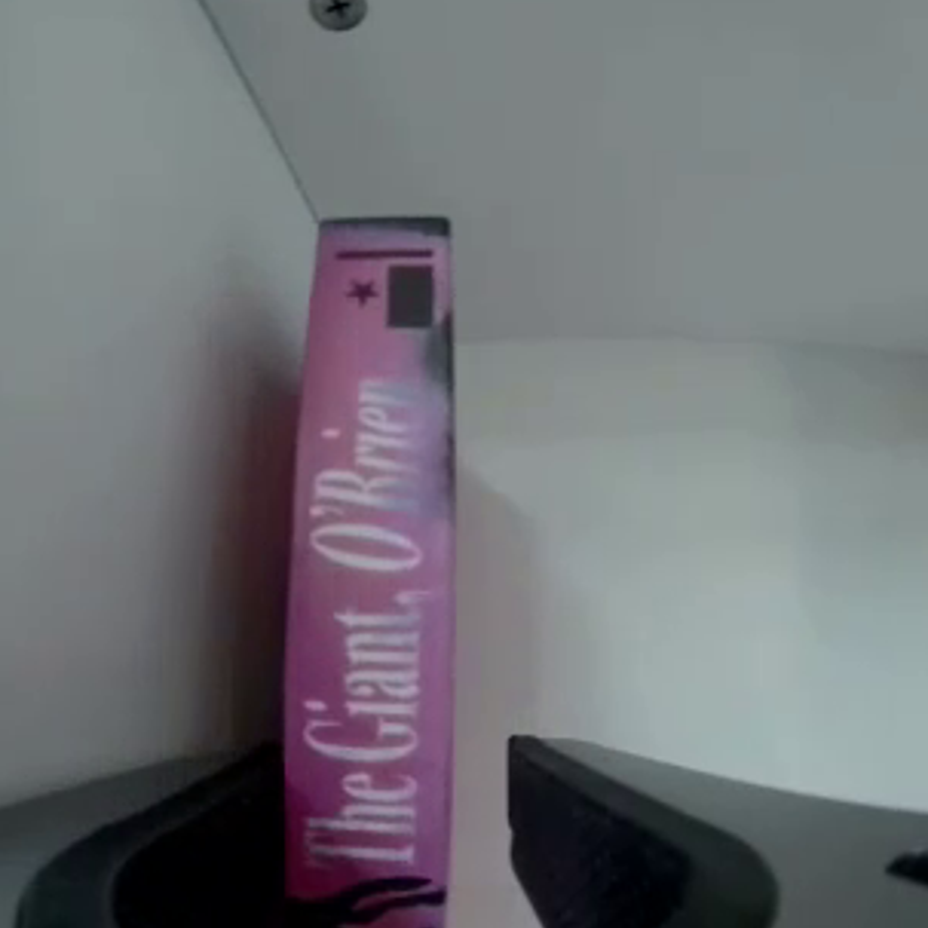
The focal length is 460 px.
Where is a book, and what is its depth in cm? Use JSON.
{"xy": [372, 681], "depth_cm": 7.8}
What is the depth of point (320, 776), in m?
0.07
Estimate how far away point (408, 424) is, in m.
0.09
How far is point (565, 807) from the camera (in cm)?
7.0
